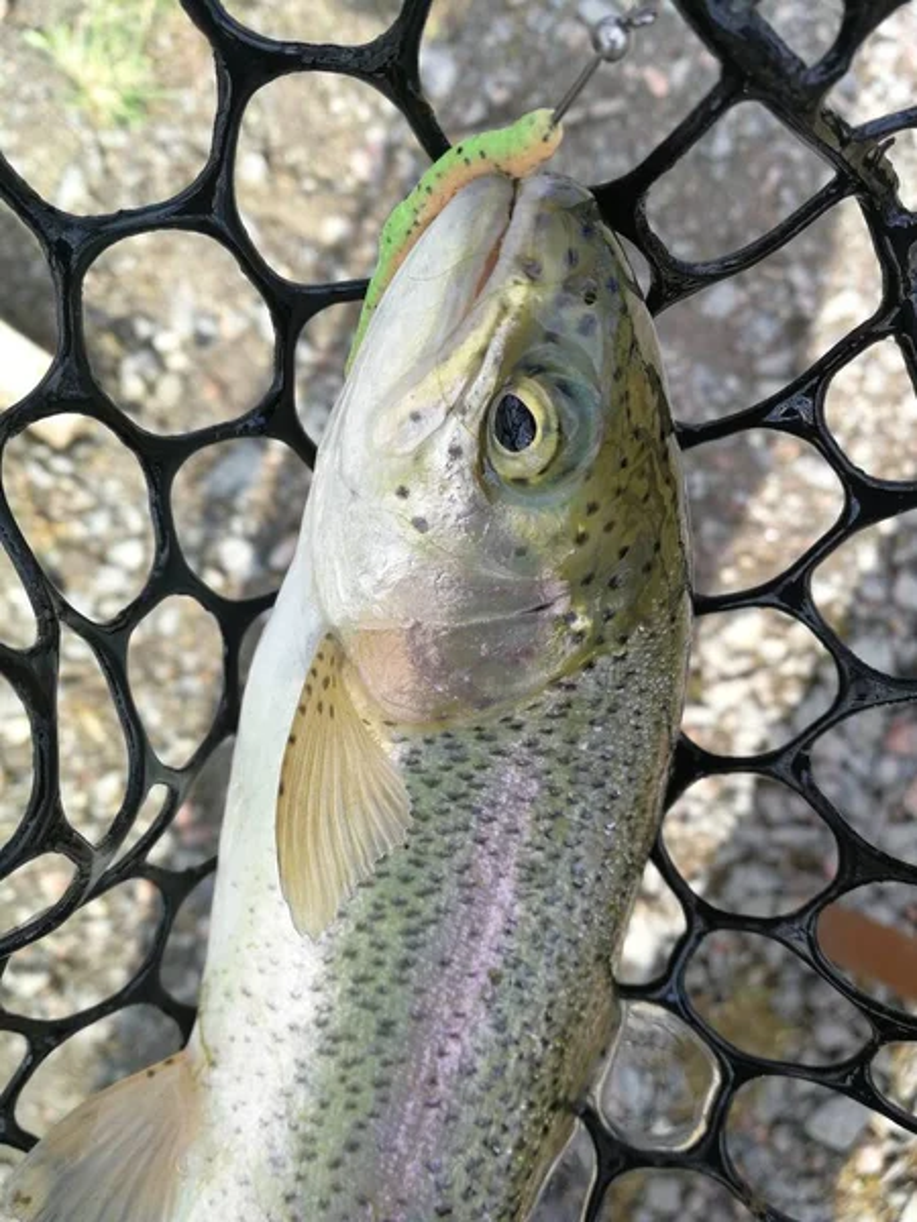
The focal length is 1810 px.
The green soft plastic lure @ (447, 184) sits 10.5 inches from the camera.
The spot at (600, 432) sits 10.6 inches from the camera.
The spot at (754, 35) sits 9.6 inches from the camera.
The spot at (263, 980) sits 11.6 inches from the camera.
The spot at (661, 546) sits 11.1 inches from the camera.
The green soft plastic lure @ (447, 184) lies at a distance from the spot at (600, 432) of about 1.7 inches.
